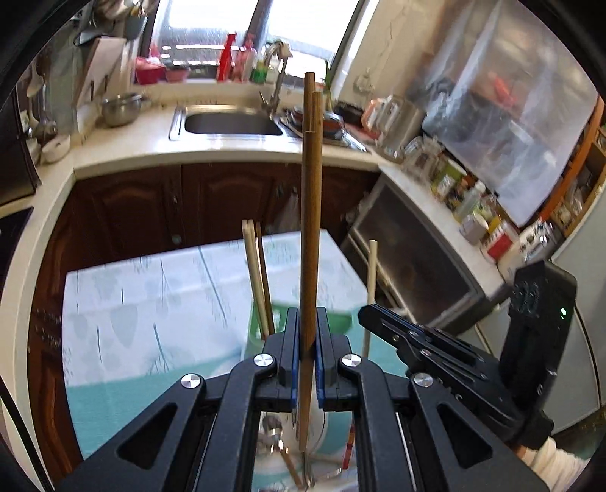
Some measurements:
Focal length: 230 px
Q: distance between the surface at (x=409, y=259) and the surface at (x=216, y=91)? Give it in inches. Return JSON.
=> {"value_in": 46.4}
At what distance from the camera does the surface at (x=216, y=91) appear? Give it in inches. Return JSON.
=> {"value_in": 34.4}
Depth to the surface at (x=269, y=136), please. Give it in inches. Return JSON.
=> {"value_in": 30.3}
camera to the surface at (x=178, y=349) distance pls
Give it in inches. Return JSON.
=> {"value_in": 12.4}
